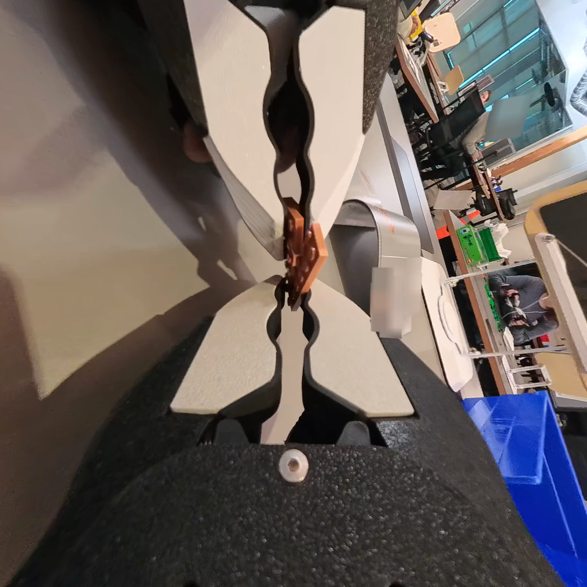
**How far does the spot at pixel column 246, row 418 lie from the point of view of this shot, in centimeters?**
around 6.9 centimeters

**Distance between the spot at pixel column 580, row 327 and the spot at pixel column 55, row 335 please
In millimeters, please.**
around 559 millimeters

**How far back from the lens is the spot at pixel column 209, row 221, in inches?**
around 6.3 inches

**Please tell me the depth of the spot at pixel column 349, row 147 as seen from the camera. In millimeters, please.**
around 101 millimeters

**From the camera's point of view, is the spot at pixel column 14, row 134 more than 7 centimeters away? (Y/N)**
Y

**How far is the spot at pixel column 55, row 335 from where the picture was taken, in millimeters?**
around 97 millimeters

